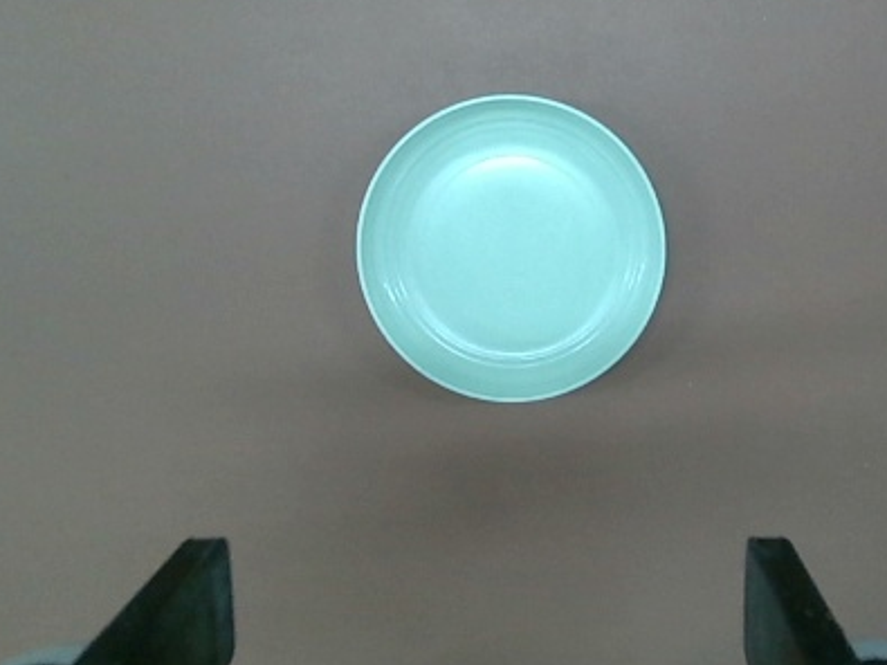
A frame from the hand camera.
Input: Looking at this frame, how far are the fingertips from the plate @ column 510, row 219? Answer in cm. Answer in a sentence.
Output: The fingertips are 41.3 cm from the plate @ column 510, row 219.
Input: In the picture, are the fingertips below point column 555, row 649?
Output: No.
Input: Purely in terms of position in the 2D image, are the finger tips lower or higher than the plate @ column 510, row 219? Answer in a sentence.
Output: The finger tips are lower in the 2D image.
